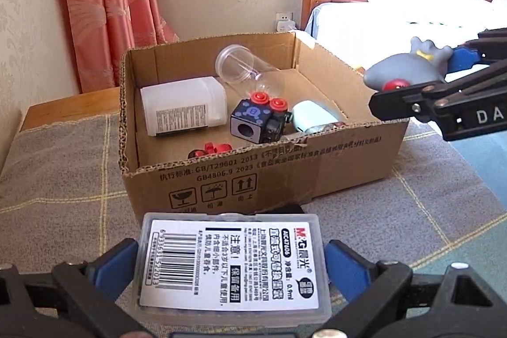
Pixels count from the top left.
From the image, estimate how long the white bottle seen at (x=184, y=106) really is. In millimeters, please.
82

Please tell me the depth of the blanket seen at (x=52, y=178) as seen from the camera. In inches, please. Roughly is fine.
12

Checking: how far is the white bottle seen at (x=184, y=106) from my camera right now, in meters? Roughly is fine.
0.32

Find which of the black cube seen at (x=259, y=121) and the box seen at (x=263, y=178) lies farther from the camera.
black cube

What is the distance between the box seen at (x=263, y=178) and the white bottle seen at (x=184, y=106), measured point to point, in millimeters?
116

